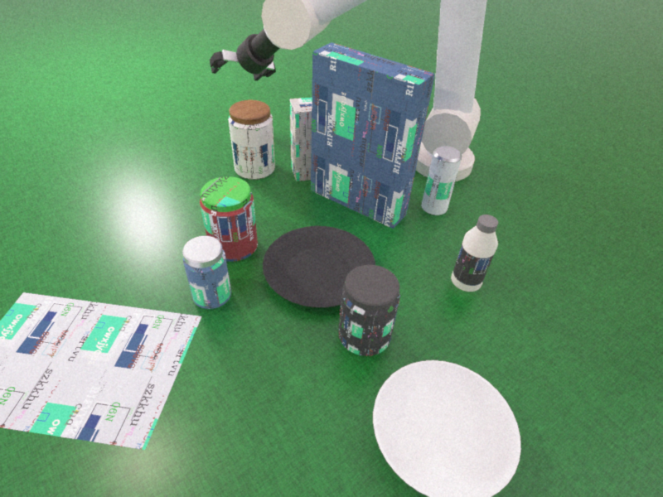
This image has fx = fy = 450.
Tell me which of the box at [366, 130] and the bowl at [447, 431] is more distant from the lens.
I'd go with the box.

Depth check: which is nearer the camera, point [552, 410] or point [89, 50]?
Closer: point [552, 410]

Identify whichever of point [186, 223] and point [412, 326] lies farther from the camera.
Point [186, 223].

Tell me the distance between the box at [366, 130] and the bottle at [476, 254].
283 mm

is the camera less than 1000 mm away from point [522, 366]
yes

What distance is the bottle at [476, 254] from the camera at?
Looks like 722 mm.

